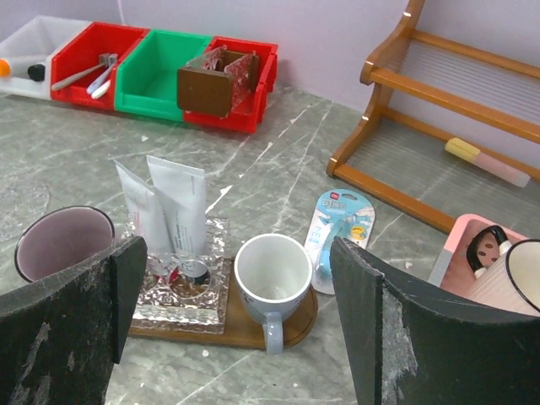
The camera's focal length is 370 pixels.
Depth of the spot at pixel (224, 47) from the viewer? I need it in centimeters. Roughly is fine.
about 63 centimeters

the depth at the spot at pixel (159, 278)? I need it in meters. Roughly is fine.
about 0.32 meters

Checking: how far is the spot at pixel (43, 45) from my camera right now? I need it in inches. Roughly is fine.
about 27 inches

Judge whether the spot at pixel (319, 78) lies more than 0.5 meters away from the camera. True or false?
true

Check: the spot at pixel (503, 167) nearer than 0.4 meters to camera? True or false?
false

